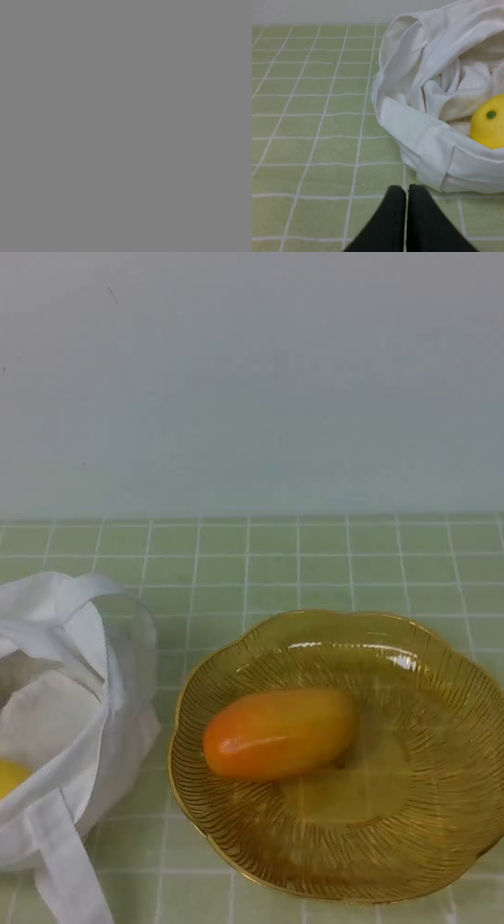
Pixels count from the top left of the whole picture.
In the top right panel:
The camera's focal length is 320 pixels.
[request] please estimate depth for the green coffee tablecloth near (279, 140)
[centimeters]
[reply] 34.7 centimeters.
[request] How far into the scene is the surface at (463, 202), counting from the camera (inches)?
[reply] 10.7 inches.
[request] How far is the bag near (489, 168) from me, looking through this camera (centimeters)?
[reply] 21.8 centimeters.
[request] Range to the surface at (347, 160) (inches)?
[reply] 12.5 inches.
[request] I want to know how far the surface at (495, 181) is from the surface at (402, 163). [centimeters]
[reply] 10.3 centimeters.
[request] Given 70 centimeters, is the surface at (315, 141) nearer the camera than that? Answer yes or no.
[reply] Yes.
